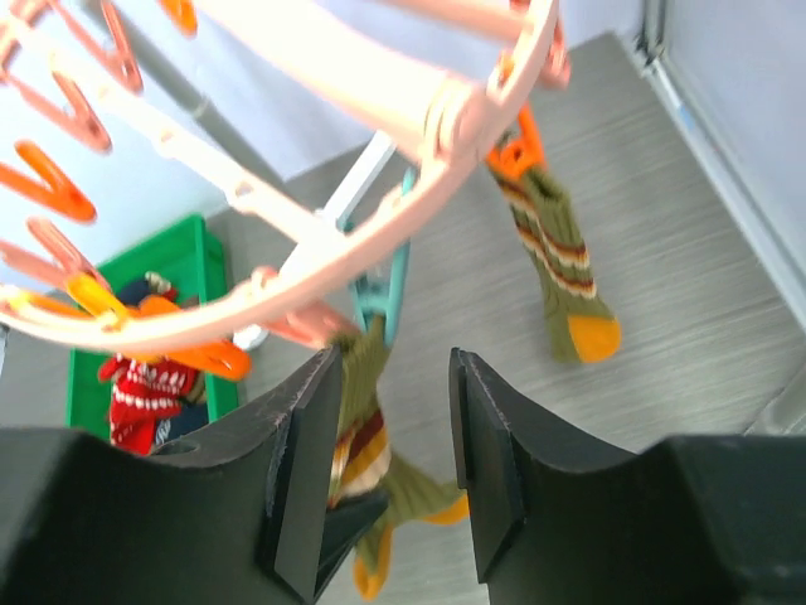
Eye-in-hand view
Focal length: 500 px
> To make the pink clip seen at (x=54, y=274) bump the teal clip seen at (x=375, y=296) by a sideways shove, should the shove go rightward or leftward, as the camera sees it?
rightward
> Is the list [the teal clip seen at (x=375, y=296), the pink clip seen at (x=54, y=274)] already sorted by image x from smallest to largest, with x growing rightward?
no
